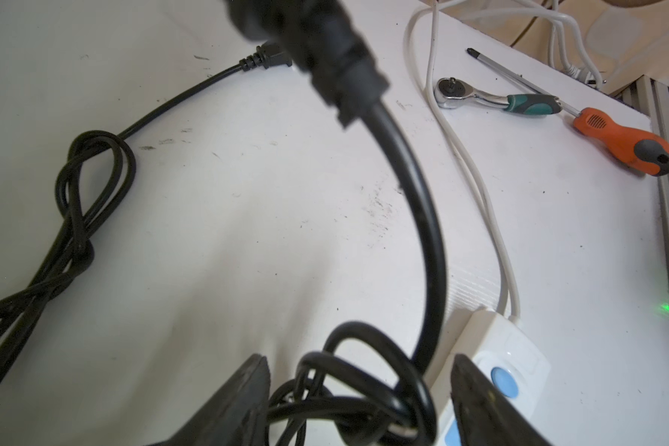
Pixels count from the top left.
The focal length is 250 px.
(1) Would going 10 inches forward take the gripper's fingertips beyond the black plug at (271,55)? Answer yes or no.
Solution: Yes.
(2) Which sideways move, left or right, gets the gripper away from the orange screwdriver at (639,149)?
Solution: Left.
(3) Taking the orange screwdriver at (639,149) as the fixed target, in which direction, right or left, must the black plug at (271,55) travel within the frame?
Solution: Right.
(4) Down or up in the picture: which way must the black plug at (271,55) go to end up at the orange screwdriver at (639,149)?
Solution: Down.
